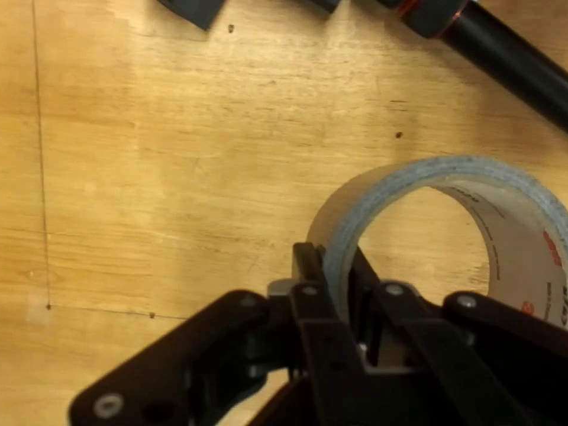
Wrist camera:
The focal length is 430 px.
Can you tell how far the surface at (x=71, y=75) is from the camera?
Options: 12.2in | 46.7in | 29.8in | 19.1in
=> 12.2in
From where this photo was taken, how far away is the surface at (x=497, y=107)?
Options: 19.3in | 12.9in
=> 12.9in
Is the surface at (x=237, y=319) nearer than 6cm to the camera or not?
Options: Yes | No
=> No
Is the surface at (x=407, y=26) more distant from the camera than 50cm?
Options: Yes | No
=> No
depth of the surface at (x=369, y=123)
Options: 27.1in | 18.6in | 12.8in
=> 12.8in
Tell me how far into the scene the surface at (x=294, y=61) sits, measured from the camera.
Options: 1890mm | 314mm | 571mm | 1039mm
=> 314mm
